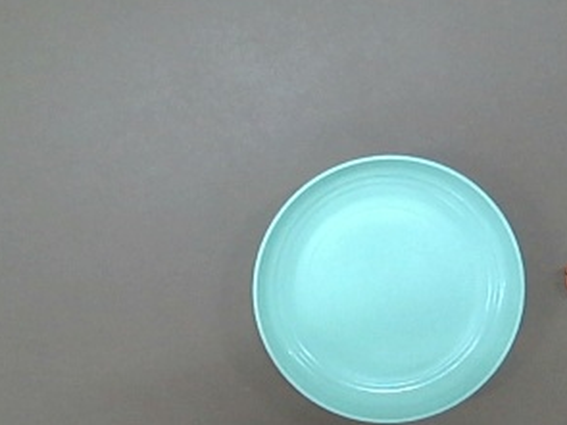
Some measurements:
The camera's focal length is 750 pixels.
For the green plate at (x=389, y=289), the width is 19.8 cm.
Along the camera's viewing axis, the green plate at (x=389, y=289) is 56.3 cm out.
